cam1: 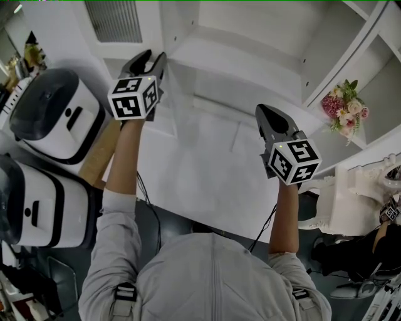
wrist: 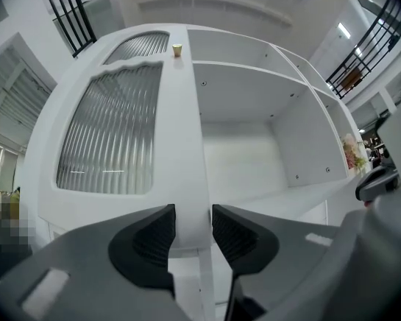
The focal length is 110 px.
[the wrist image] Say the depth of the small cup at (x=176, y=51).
6.4 inches
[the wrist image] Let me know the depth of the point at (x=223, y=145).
16.0 inches
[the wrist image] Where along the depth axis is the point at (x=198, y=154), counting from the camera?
4.7 inches
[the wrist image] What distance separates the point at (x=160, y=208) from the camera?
3.7 inches
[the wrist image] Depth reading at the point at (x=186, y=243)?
4.0 inches
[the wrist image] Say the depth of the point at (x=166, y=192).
4.3 inches
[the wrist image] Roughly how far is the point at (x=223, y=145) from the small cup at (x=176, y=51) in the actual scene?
12.6 inches
